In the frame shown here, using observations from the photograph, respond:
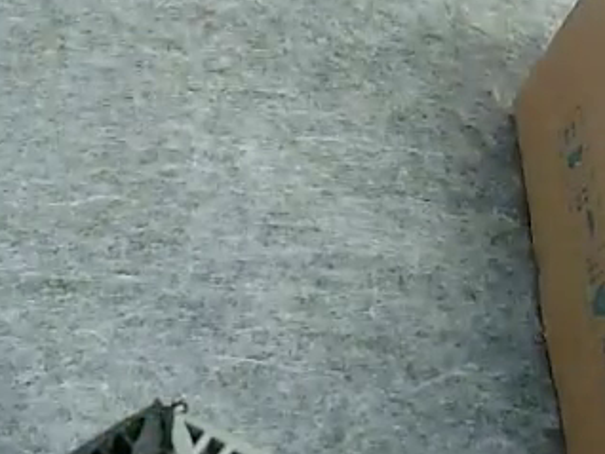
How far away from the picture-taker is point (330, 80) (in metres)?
0.274

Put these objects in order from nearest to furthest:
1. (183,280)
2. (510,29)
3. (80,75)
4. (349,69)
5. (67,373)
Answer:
(67,373)
(183,280)
(80,75)
(349,69)
(510,29)

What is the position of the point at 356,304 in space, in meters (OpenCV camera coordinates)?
(0.014, 0.020, 0.225)

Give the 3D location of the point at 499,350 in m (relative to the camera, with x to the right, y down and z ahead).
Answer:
(0.051, 0.032, 0.228)

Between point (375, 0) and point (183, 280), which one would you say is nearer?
point (183, 280)

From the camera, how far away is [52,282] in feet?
0.674

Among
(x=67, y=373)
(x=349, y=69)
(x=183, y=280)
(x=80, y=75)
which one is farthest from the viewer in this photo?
(x=349, y=69)

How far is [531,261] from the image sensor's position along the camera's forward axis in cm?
25.0

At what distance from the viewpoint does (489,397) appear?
0.218m

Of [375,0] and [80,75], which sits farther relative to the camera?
[375,0]

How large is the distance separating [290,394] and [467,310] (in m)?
0.058

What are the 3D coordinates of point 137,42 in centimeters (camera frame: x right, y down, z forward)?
(-5.0, -5.6, 26.2)

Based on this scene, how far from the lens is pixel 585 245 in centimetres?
22.1

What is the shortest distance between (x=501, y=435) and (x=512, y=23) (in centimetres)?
16.0

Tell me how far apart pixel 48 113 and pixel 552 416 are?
15.6cm

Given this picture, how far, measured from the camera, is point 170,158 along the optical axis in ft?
0.782

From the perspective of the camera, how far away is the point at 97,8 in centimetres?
26.7

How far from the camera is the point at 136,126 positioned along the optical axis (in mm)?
242

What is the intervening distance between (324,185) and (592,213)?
7.0 centimetres

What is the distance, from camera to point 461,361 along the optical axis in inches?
8.76

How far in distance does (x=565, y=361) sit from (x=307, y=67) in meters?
0.118

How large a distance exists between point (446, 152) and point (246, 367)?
0.331ft

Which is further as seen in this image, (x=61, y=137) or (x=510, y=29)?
(x=510, y=29)
